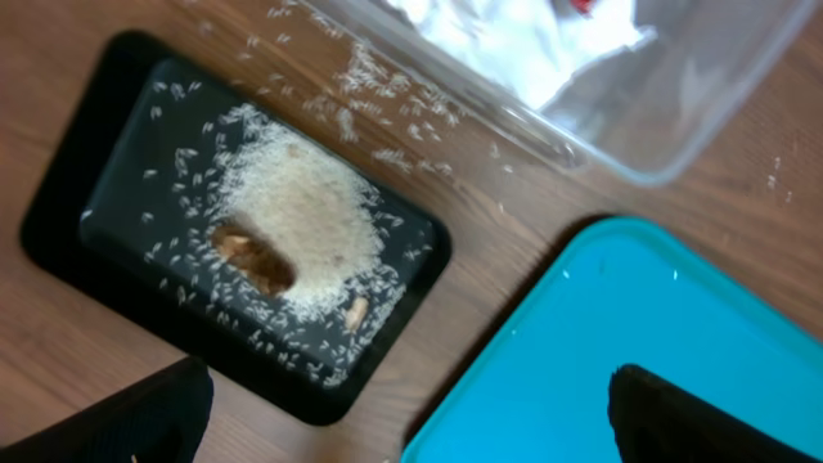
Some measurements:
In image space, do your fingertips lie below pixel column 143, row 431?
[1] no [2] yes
1
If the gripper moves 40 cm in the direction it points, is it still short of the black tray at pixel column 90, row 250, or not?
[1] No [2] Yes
1
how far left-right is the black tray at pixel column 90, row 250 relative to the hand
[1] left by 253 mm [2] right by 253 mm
1
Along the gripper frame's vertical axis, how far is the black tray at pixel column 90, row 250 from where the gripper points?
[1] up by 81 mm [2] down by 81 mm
2
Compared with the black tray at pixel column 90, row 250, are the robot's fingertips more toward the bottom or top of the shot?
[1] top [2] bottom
2
